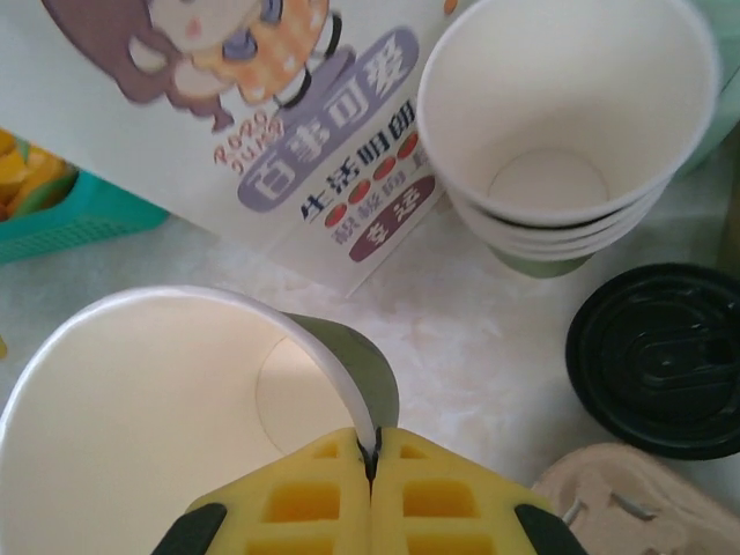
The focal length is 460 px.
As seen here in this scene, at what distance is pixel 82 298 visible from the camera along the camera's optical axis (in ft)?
1.316

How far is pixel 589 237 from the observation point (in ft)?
0.525

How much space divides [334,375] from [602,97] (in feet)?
0.543

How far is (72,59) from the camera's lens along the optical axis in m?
0.109

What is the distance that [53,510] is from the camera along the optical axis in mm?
106

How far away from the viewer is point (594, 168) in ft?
0.751

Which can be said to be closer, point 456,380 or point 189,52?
point 189,52

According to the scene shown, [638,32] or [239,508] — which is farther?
[638,32]

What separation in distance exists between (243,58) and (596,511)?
276 mm

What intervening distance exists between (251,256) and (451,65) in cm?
23.2

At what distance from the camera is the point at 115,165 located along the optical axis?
13.5 cm

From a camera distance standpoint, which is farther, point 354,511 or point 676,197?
point 676,197

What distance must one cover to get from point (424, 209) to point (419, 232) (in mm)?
17

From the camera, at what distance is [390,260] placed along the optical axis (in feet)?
1.039

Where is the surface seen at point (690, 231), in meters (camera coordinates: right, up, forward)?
(0.186, 0.029, 0.261)

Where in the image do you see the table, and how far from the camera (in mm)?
(463, 335), 290 mm

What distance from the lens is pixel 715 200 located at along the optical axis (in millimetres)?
260

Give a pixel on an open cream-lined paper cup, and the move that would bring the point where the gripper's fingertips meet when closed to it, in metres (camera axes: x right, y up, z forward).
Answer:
(152, 394), offset (-0.063, 0.003, 0.036)

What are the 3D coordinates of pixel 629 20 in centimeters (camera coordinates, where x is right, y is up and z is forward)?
(8.5, 8.6, 14.7)
